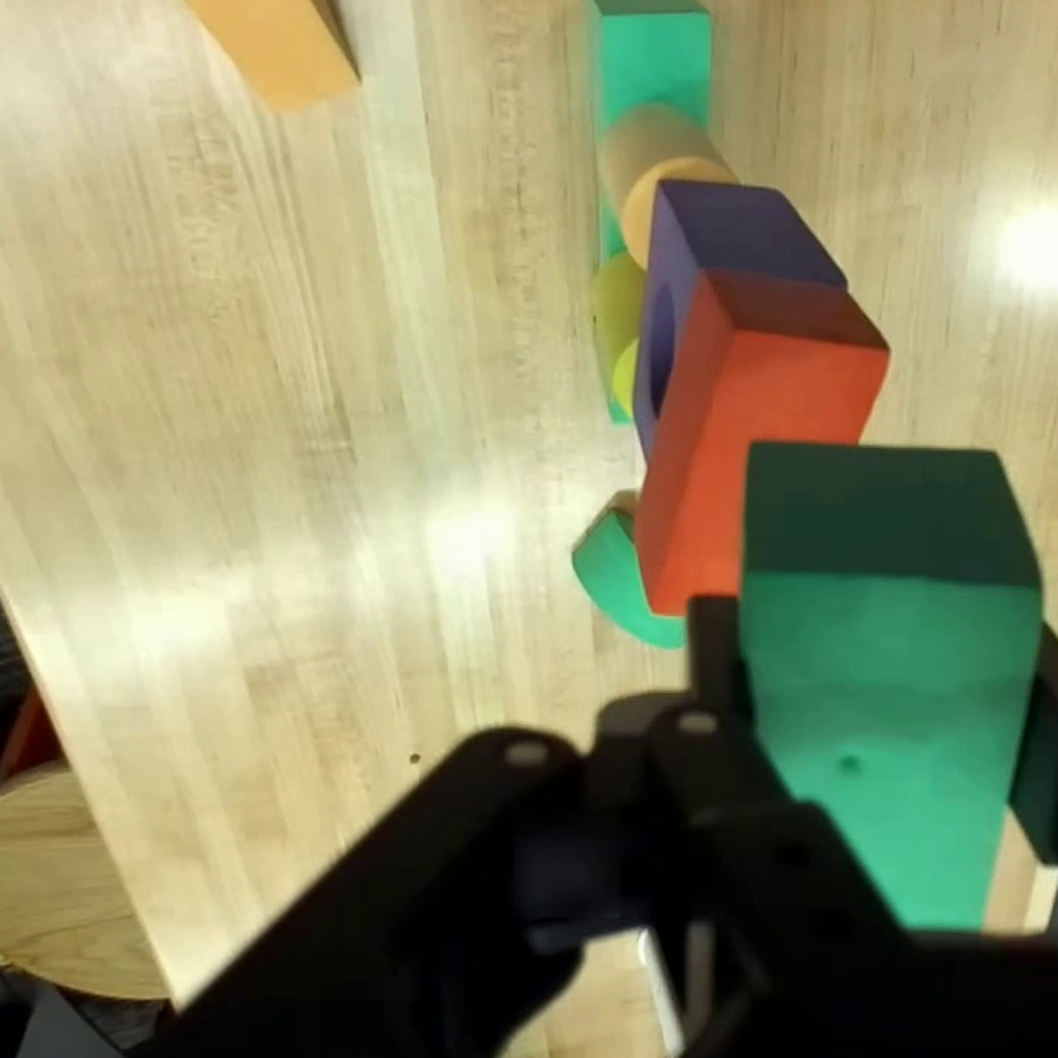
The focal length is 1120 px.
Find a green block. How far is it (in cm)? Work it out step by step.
Position in the image: (653, 70)
Edge pixels: (596, 69), (709, 63)
Span in the image = sqrt((709 - 596)^2 + (69 - 63)^2) = 113 px
Actual span ≈ 3.8 cm
Distance = focal length * actual span / span in the image = 1120 * 3.8 / 113 = 37.7 cm
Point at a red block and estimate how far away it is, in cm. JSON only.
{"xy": [781, 348], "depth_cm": 23.3}
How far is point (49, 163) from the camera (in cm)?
44.2
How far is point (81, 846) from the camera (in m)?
1.06
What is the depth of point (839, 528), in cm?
15.3
